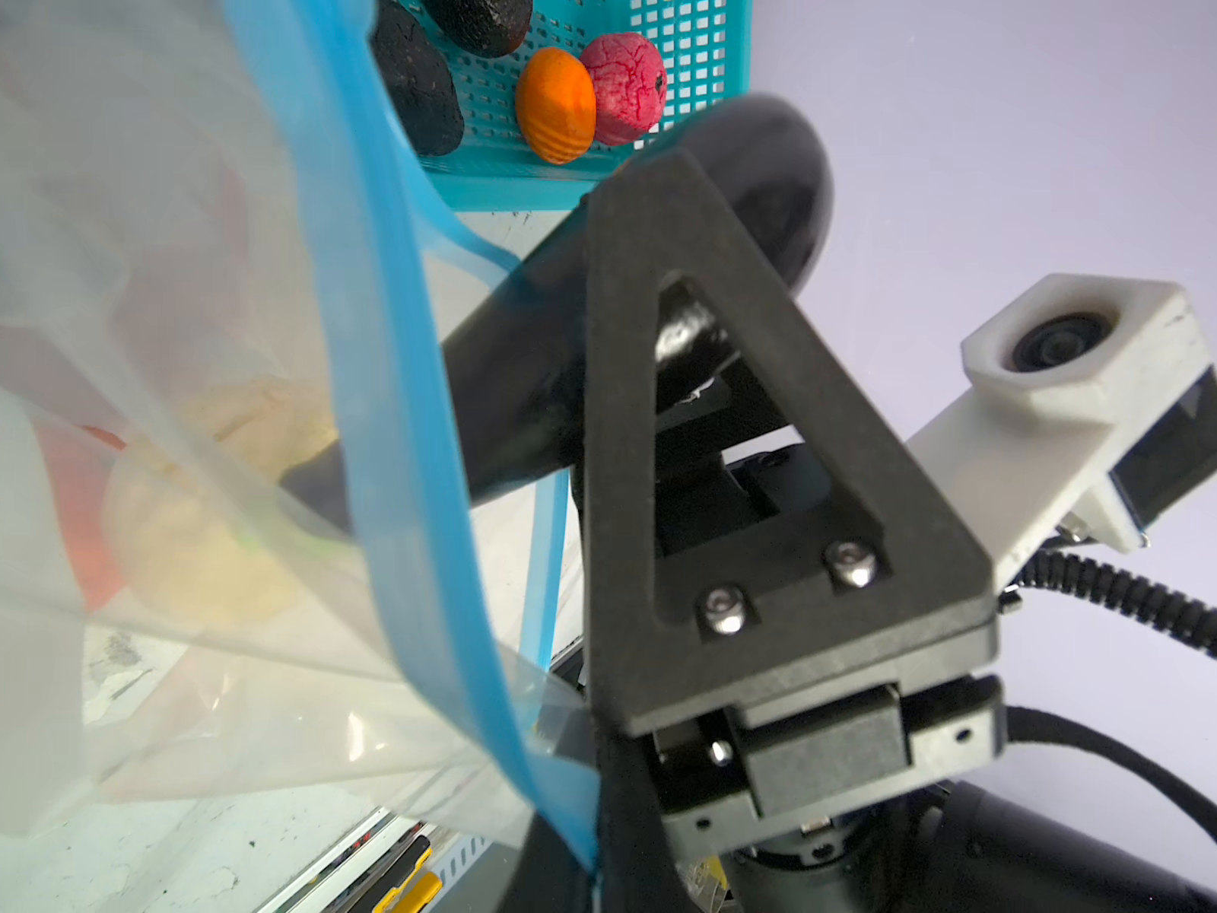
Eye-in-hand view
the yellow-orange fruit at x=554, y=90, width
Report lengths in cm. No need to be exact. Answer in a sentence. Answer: The width of the yellow-orange fruit at x=554, y=90 is 6 centimetres.
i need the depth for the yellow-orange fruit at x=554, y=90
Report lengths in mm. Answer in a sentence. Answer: The distance from the camera to the yellow-orange fruit at x=554, y=90 is 337 millimetres.
